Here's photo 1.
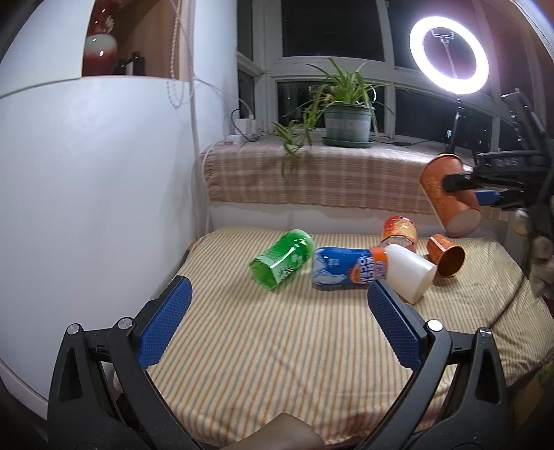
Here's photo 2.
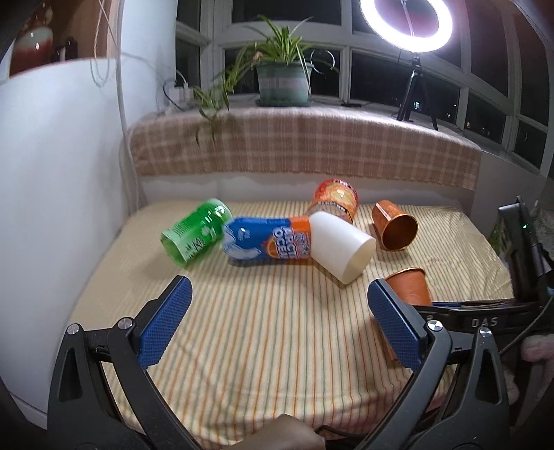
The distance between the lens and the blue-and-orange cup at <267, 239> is 28.7 cm.
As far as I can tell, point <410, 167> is 41.7 cm from the camera.
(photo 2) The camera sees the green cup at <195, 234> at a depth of 29.6 cm.
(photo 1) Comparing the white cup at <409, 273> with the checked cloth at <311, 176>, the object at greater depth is the checked cloth.
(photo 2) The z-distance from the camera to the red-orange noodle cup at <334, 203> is 30.9 cm.
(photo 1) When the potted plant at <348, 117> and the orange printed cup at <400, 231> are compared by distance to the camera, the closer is the orange printed cup.
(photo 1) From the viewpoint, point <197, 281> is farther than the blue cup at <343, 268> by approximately 5.0 cm.
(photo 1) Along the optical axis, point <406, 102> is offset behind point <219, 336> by 65.5 cm.
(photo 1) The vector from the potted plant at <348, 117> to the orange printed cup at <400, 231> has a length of 31.8 cm.
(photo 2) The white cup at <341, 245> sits 25.6 cm from the camera.
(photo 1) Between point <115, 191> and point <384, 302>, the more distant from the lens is point <115, 191>.
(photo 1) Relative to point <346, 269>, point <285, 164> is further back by 15.8 cm.
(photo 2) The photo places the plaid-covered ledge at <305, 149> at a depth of 41.9 cm.
